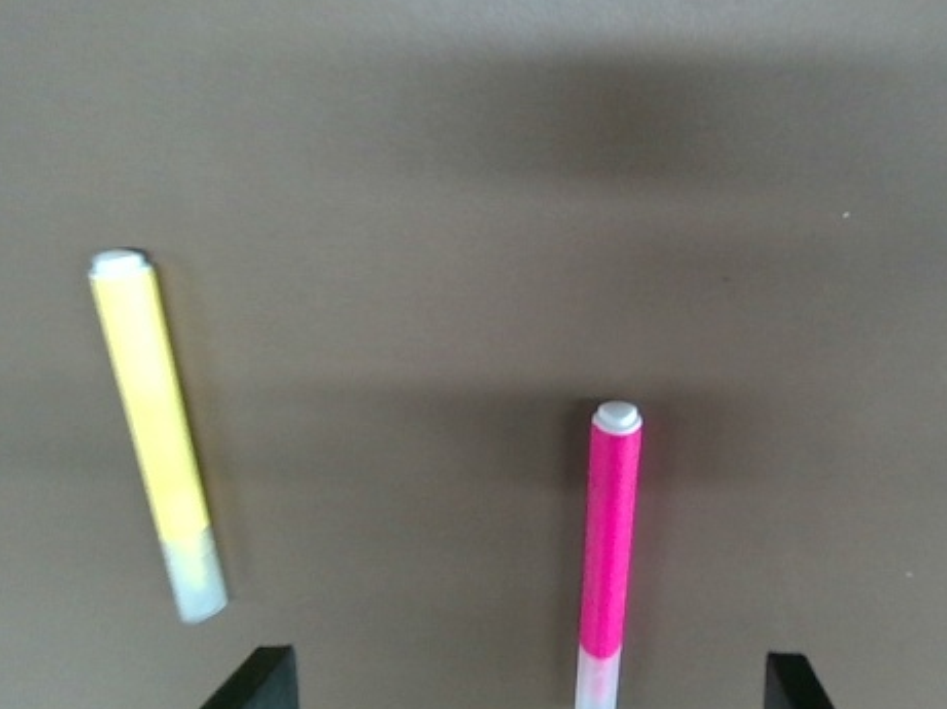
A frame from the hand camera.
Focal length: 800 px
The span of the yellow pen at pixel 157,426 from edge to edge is 2 cm.
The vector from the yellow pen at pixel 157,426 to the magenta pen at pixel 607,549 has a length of 15 cm.
